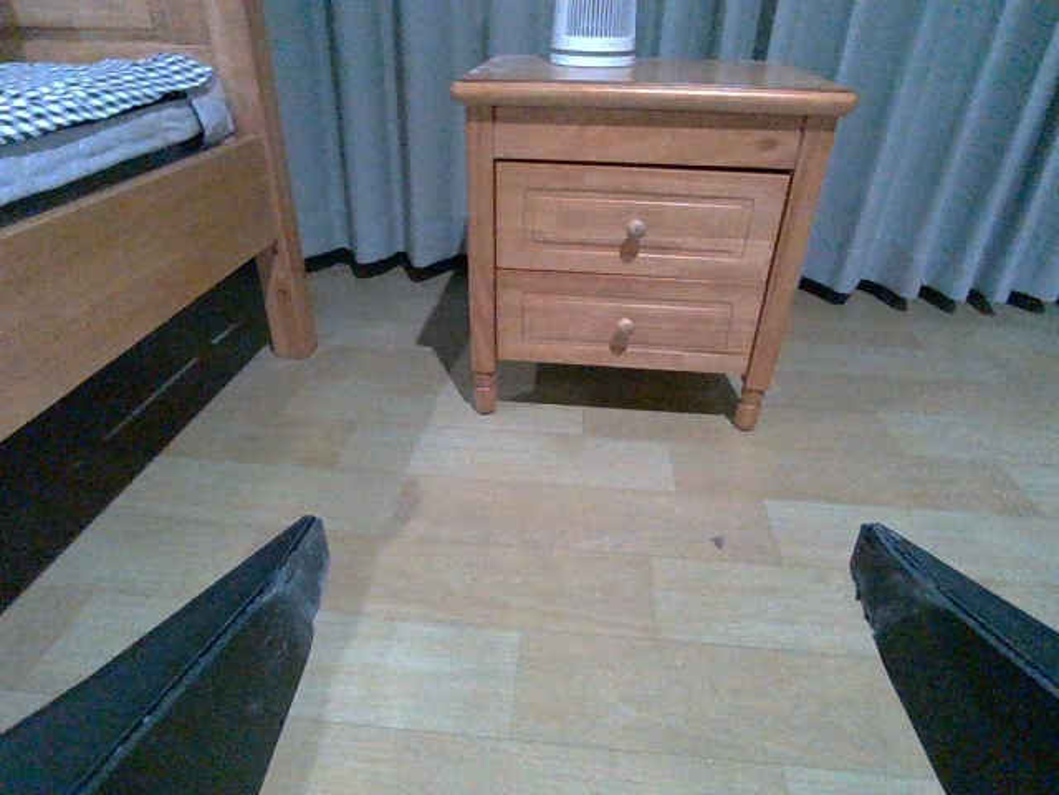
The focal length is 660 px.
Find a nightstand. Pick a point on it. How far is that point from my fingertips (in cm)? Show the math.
Where the fingertips would meet: at (586, 546), depth ≈ 10.2 cm
Nightstand: at (646, 194), depth ≈ 83.7 cm
Forward = object depth - fingertip depth = 83.7 - 10.2 = 73.5 cm
Right of the fingertips ≈ 14.0 cm
Down from the fingertips ≈ -29.1 cm
Straight-line distance = sqrt(forward^2 + right^2 + down^2) = sqrt(73.5^2 + 14.0^2 + (-29.1)^2) = 80.3 cm
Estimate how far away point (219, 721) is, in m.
0.072
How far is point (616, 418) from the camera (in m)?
1.070
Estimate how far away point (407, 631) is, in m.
0.706
